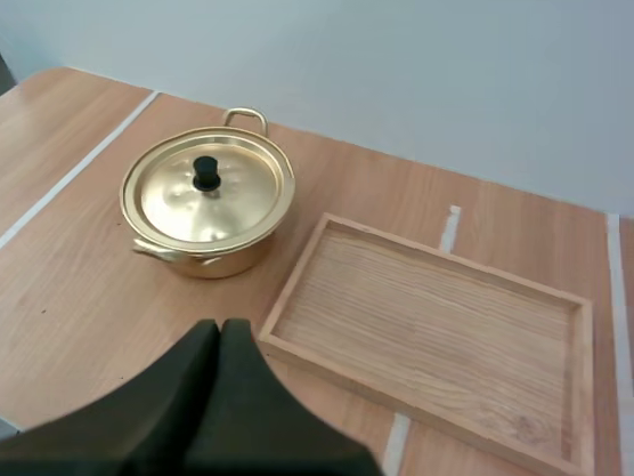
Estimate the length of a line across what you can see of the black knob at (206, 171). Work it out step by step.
True span ≈ 3.4 cm
Endpoints: (206, 155), (206, 192)
Span in the image = 192 - 155 = 37 px
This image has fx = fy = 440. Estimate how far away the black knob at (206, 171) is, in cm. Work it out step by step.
Depth = focal length * true span / span in the image = 440 * 3.4 / 37 = 40.4 cm
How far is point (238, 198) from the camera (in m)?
0.418
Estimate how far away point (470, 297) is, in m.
0.415
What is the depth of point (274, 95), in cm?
57.6
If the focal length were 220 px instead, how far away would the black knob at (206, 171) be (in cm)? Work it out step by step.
Depth = focal length * true span / span in the image = 220 * 3.4 / 37 = 20.2 cm
